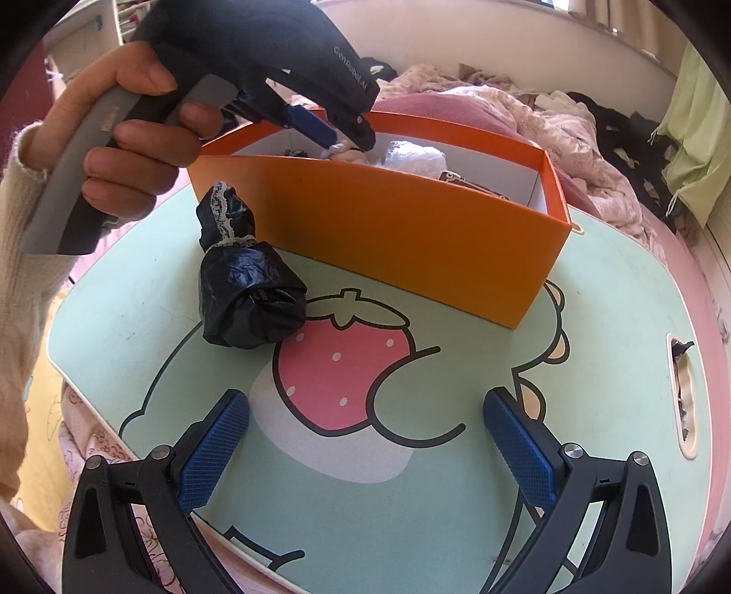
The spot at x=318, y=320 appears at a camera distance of 14.3 centimeters.
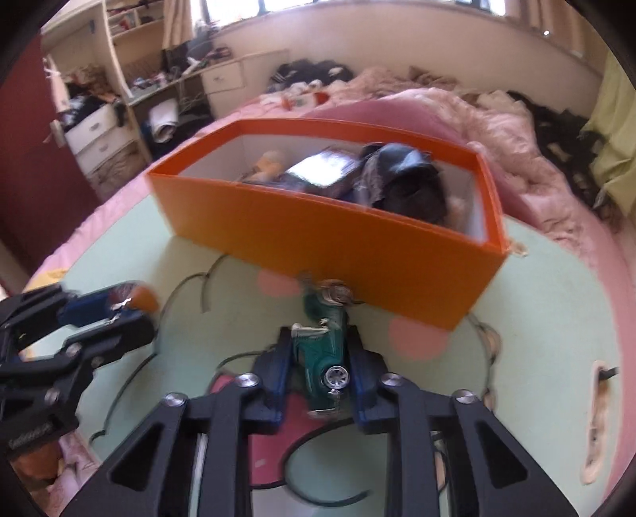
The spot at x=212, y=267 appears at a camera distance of 17.0 centimeters.
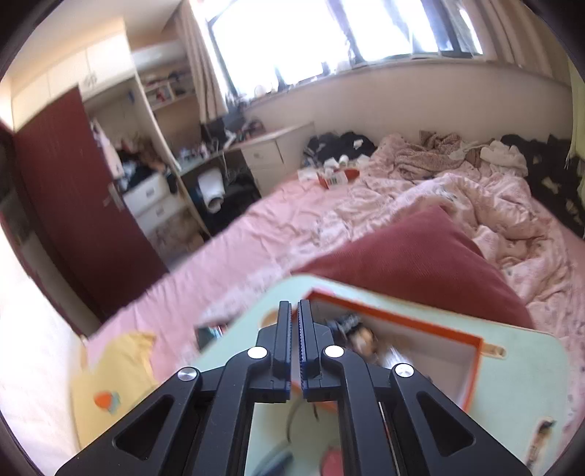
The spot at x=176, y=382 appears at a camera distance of 5.7 centimeters.
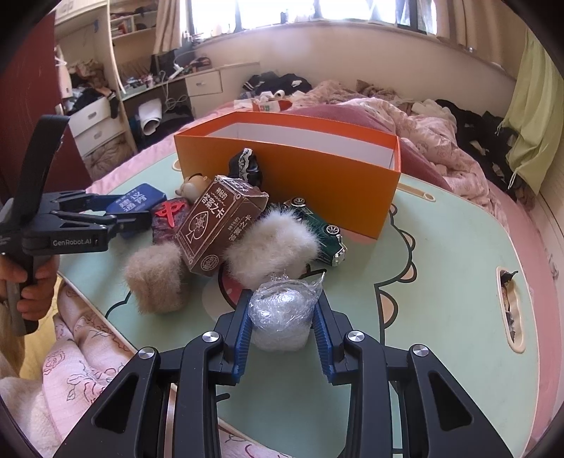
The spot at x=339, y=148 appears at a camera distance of 26.4 centimeters.
